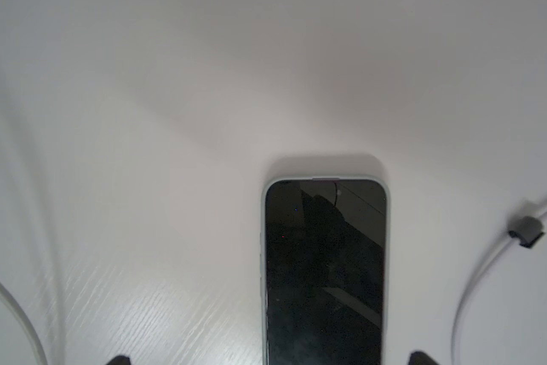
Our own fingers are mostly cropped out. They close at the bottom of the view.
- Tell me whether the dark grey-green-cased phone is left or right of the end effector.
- right
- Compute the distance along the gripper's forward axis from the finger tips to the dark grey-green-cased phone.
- 6.9 cm
